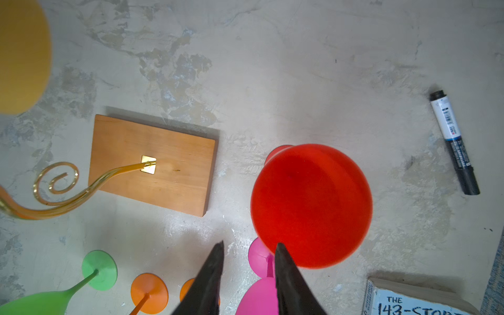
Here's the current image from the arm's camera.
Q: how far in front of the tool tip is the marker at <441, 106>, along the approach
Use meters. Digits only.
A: 0.182
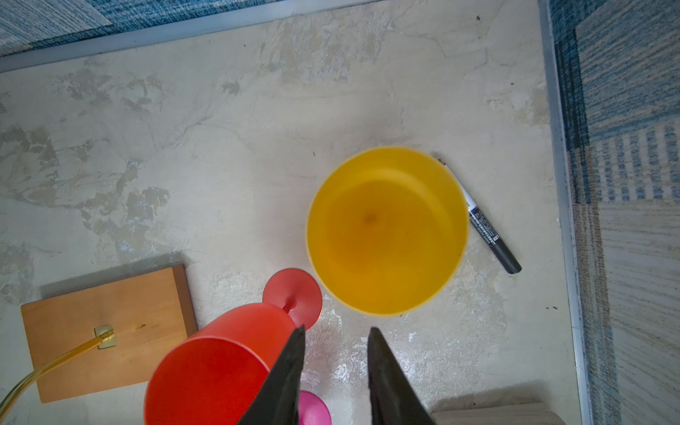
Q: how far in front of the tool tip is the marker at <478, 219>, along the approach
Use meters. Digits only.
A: 0.169
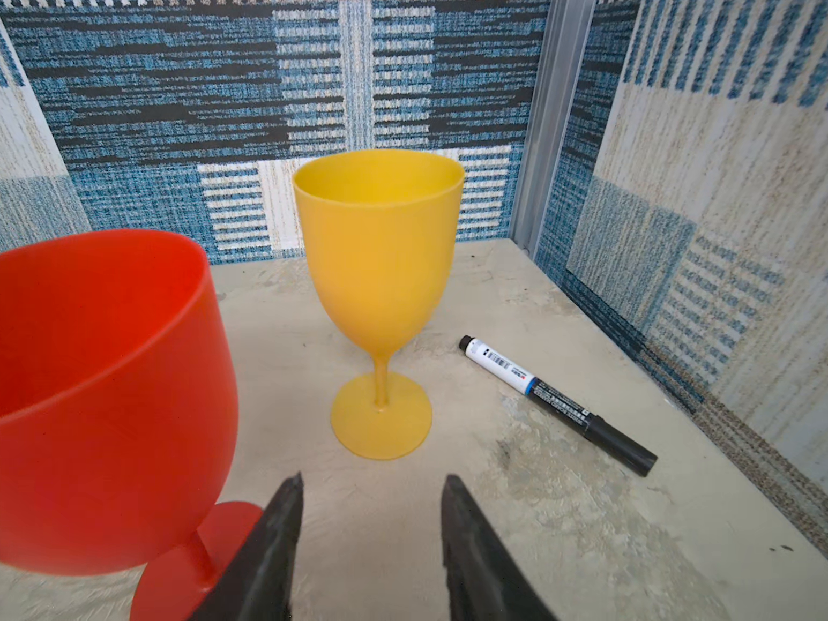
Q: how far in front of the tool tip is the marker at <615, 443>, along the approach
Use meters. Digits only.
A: 0.104
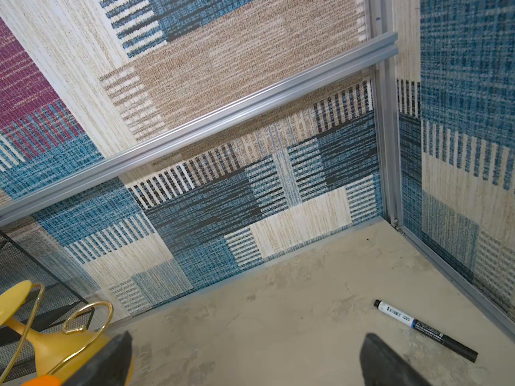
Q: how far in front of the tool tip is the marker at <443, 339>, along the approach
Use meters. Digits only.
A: 0.194
